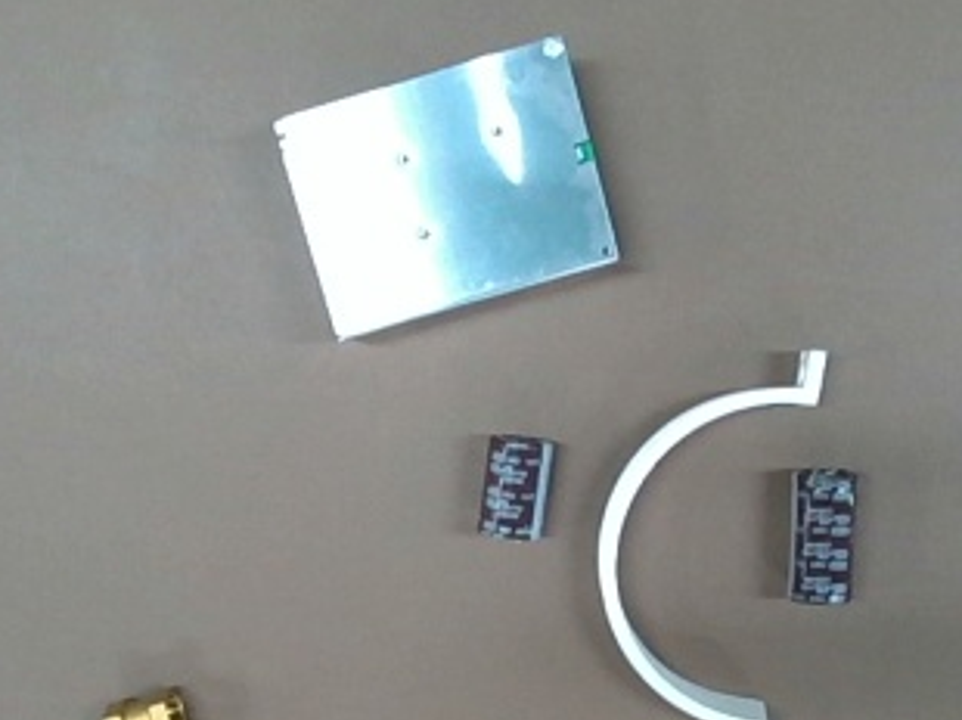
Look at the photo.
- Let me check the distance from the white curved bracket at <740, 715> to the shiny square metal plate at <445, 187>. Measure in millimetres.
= 281
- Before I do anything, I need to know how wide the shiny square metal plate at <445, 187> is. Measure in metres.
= 0.128
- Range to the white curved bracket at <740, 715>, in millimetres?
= 577
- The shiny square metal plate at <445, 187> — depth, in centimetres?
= 52.3
